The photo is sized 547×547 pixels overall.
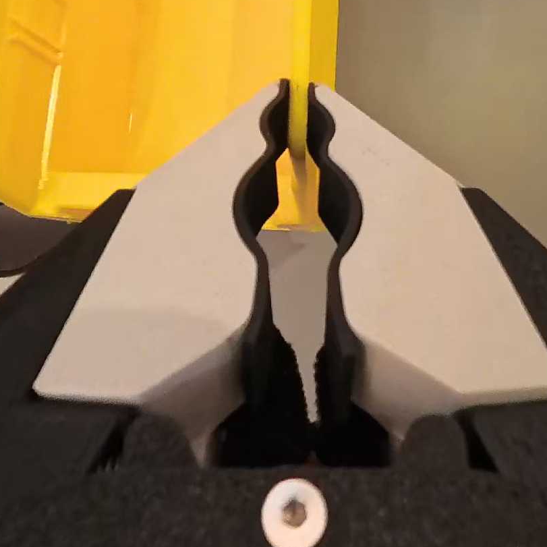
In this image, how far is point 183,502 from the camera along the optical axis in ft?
0.190

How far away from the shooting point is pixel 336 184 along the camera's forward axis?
10.0cm

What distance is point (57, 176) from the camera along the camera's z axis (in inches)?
7.68

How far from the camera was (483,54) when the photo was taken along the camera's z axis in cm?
30.4

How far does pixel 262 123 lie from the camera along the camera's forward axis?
110mm

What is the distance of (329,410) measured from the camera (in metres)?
0.324
